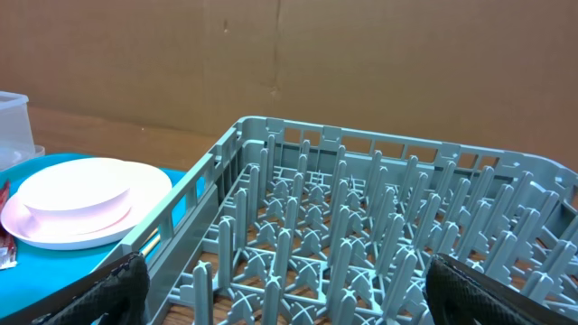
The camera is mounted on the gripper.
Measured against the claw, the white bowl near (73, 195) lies left.
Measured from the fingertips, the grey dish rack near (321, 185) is three hundred eighty millimetres away.
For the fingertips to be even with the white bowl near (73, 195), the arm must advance two hundred five millimetres.
